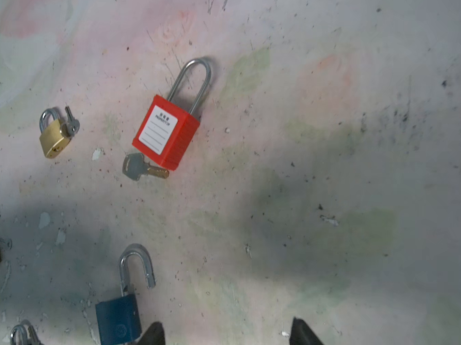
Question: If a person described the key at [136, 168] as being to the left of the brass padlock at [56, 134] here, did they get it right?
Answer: no

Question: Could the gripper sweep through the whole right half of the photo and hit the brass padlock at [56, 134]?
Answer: no

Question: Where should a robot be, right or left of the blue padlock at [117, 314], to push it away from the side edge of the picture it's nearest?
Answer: left

